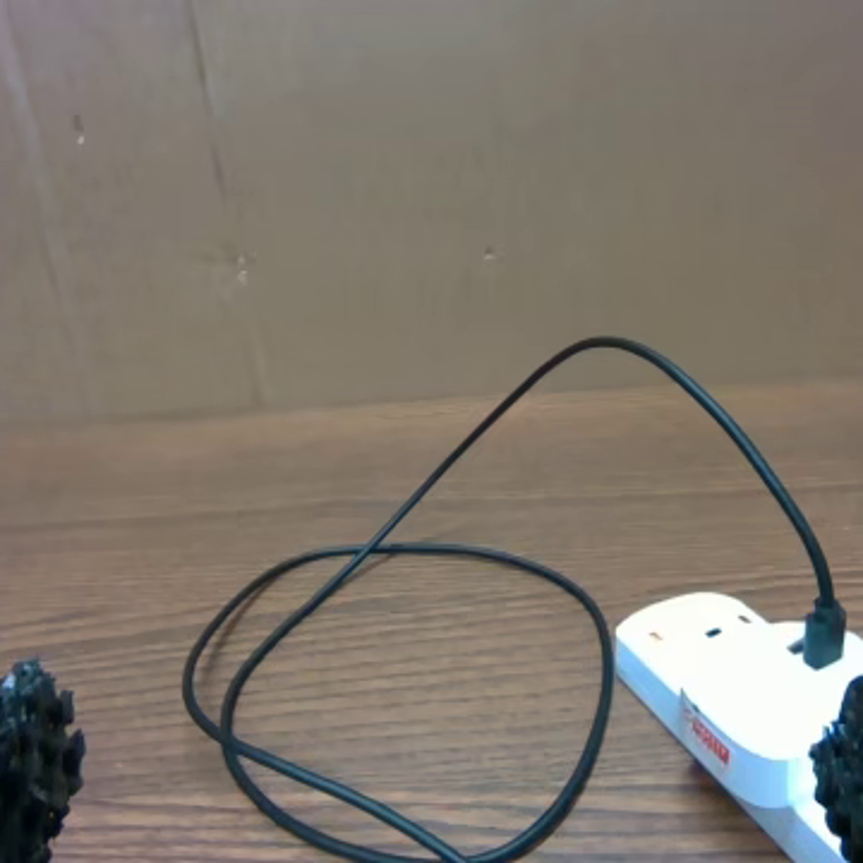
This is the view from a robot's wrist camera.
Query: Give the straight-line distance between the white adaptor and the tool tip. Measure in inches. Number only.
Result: 7.9
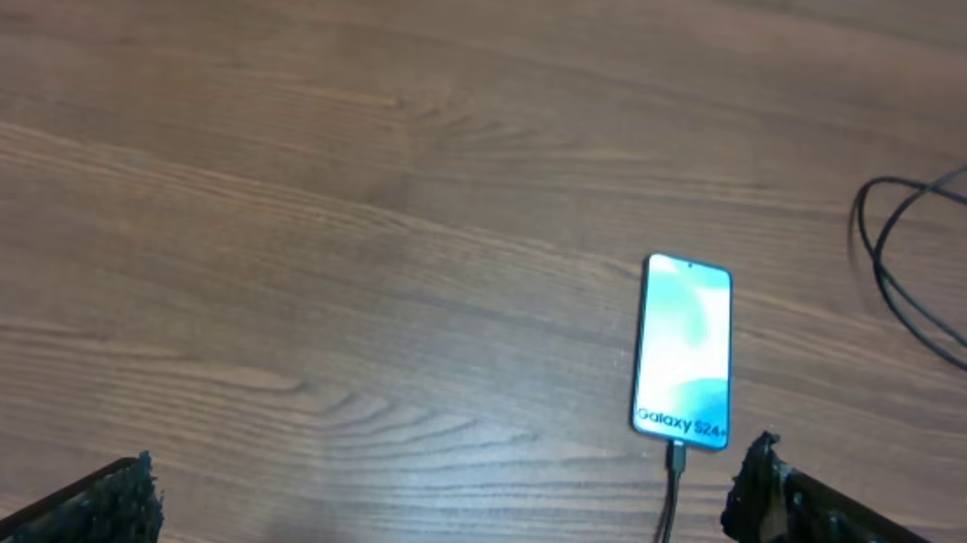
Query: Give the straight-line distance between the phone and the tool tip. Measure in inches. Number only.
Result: 16.1
